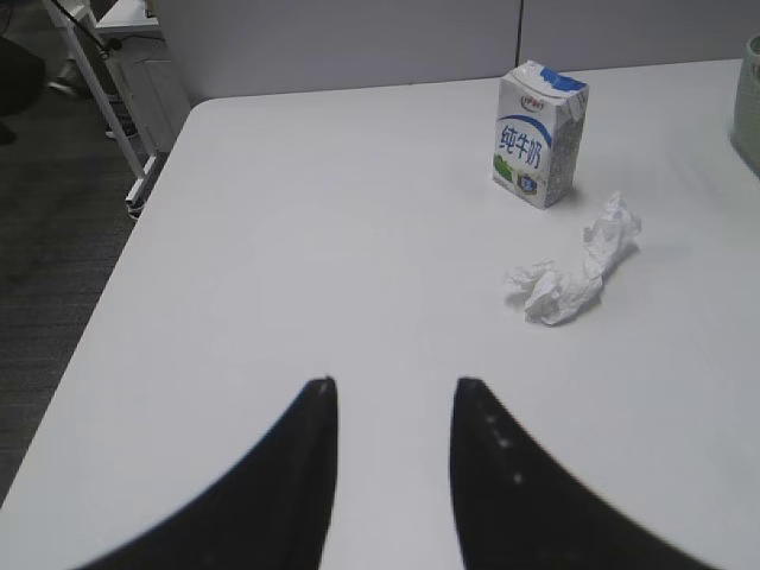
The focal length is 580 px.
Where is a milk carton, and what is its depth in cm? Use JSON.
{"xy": [542, 134], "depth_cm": 46.5}
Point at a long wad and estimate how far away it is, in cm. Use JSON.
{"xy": [576, 270], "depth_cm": 45.7}
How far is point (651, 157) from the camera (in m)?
0.544
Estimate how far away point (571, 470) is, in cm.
34.7
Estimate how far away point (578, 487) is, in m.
0.080
